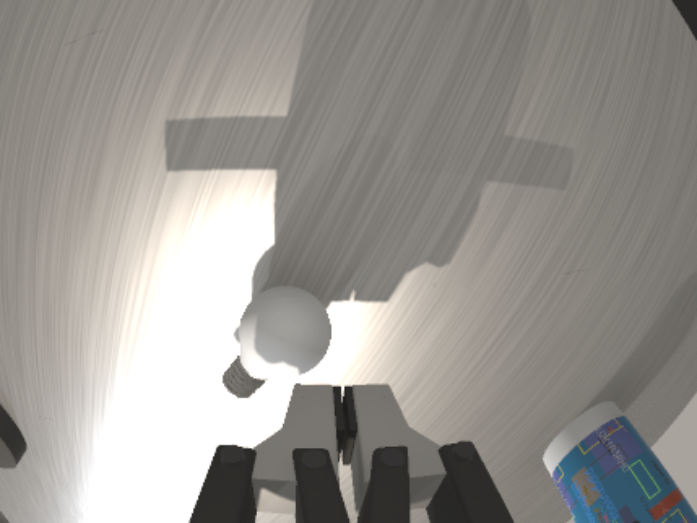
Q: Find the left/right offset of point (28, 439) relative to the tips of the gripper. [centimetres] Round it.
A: left by 20 centimetres
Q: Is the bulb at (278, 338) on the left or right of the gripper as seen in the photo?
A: left
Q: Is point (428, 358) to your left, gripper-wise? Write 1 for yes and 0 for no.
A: 0
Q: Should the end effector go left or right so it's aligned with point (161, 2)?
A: left
